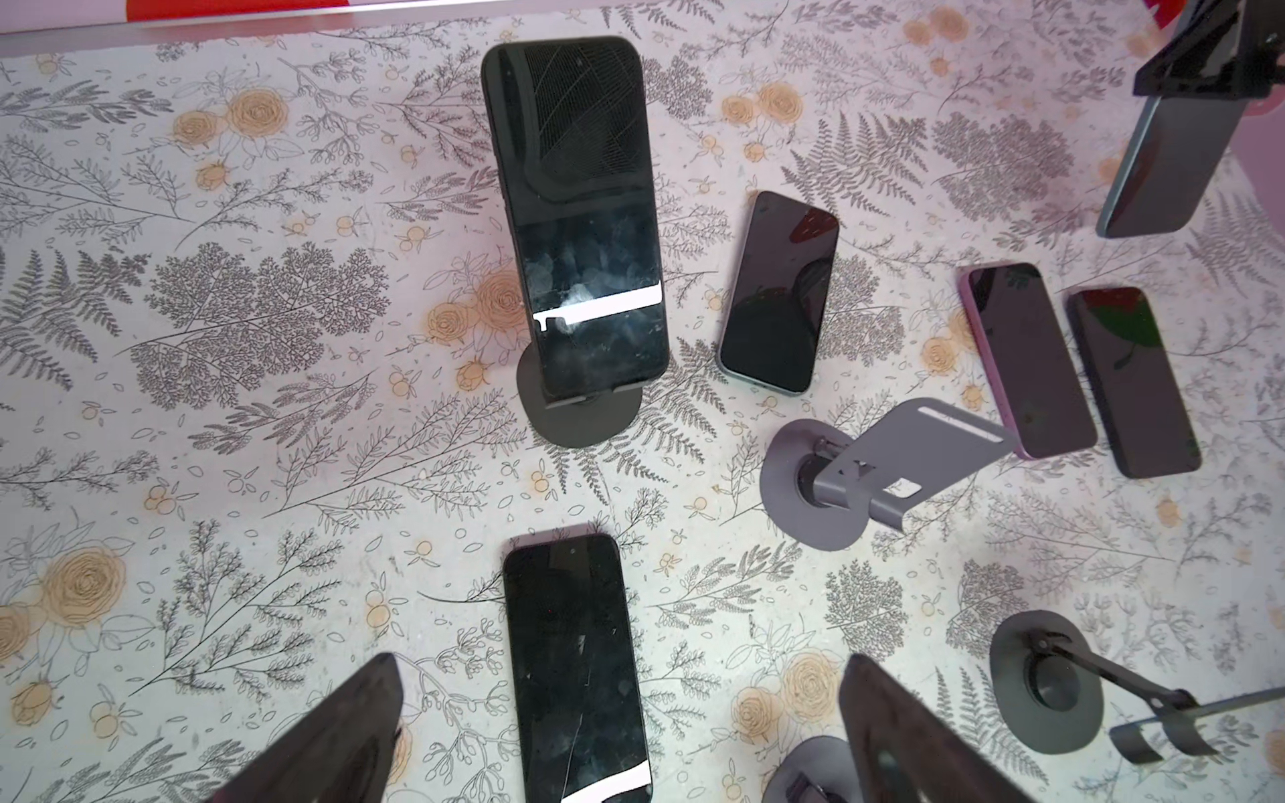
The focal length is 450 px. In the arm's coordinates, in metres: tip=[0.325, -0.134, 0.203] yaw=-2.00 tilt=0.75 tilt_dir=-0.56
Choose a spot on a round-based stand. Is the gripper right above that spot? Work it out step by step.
Round-based stand: pixel (577, 425)
Spot straight below the gripper: (590, 593)
Offset right in the image: about -0.011 m
Offset up in the image: about 0.097 m
Image right, in the arm's axes = (cos(yaw), sin(yaw)) = (cos(-2.00), sin(-2.00)) = (-0.416, -0.909)
Image up, in the arm's axes = (-sin(yaw), cos(yaw)) = (0.909, -0.416)
Move = offset right * image right + offset up * image up = -0.011 * (-0.416, -0.909) + 0.097 * (0.909, -0.416) = (0.093, -0.030) m
Target = tip + move = (0.325, -0.134) + (0.093, -0.030) = (0.418, -0.164) m
Length of the move = sqrt(0.093^2 + (-0.030)^2) = 0.098 m
Lined up (within 0.02 m)? 0.098 >= 0.02, so no
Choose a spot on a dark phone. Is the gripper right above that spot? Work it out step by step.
Dark phone: pixel (564, 90)
Spot straight below the gripper: (590, 593)
Offset right in the image: about -0.020 m
Offset up in the image: about 0.201 m
Image right, in the arm's axes = (cos(yaw), sin(yaw)) = (cos(-2.00), sin(-2.00)) = (-0.416, -0.909)
Image up, in the arm's axes = (-sin(yaw), cos(yaw)) = (0.909, -0.416)
Move = offset right * image right + offset up * image up = -0.020 * (-0.416, -0.909) + 0.201 * (0.909, -0.416) = (0.191, -0.065) m
Target = tip + move = (0.325, -0.134) + (0.191, -0.065) = (0.516, -0.199) m
Length of the move = sqrt(0.191^2 + (-0.065)^2) = 0.202 m
Lined up (within 0.02 m)? 0.202 >= 0.02, so no
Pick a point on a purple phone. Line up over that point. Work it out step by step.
Purple phone: pixel (1010, 313)
Spot straight below the gripper: (590, 593)
Offset right in the image: about 0.318 m
Offset up in the image: about 0.186 m
Image right, in the arm's axes = (cos(yaw), sin(yaw)) = (cos(-2.00), sin(-2.00)) = (-0.416, -0.909)
Image up, in the arm's axes = (-sin(yaw), cos(yaw)) = (0.909, -0.416)
Move = offset right * image right + offset up * image up = 0.318 * (-0.416, -0.909) + 0.186 * (0.909, -0.416) = (0.037, -0.366) m
Target = tip + move = (0.325, -0.134) + (0.037, -0.366) = (0.362, -0.500) m
Length of the move = sqrt(0.037^2 + (-0.366)^2) = 0.368 m
Lined up before the move (within 0.02 m)? 0.368 >= 0.02, so no
